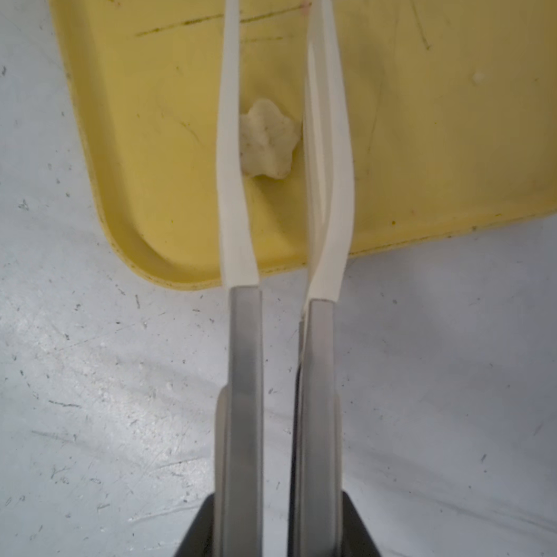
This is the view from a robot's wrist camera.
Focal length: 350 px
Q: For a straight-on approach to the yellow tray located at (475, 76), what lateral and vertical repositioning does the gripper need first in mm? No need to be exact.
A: right: 86 mm, up: 104 mm
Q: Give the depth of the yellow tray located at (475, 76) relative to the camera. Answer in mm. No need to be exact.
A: 155 mm
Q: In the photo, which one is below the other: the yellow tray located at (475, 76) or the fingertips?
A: the fingertips
